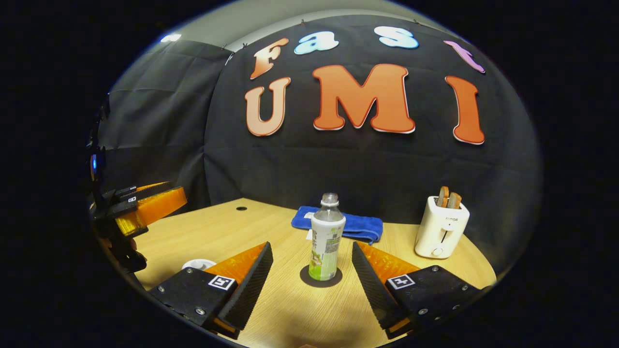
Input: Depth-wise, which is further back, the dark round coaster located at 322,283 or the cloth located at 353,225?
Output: The cloth is further away.
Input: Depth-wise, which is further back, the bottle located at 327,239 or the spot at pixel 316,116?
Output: The spot at pixel 316,116 is further away.
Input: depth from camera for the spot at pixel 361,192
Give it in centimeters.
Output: Looks like 50.8 centimeters.
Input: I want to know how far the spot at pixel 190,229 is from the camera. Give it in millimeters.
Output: Roughly 380 millimeters.
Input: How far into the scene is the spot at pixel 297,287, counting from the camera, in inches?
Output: Looks like 8.8 inches.
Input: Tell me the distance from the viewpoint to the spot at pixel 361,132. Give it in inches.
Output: 18.0 inches, roughly.
